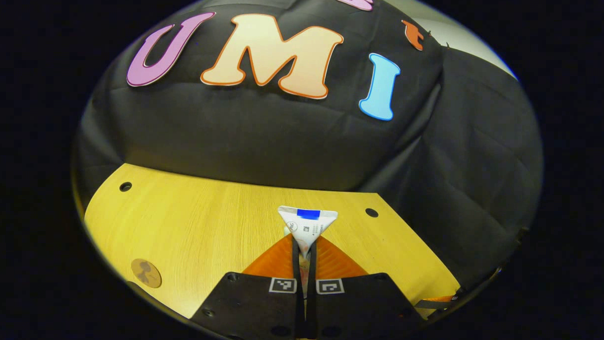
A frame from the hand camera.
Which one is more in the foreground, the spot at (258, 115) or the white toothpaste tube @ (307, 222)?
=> That's the white toothpaste tube @ (307, 222).
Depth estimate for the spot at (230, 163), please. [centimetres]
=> Somewhere near 45.3 centimetres.
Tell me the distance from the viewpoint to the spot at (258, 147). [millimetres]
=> 450 millimetres or so.
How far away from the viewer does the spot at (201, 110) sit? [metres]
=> Around 0.341 metres.
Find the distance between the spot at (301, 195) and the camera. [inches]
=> The camera is 20.8 inches from the spot at (301, 195).
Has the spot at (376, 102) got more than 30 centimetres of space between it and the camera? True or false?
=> true
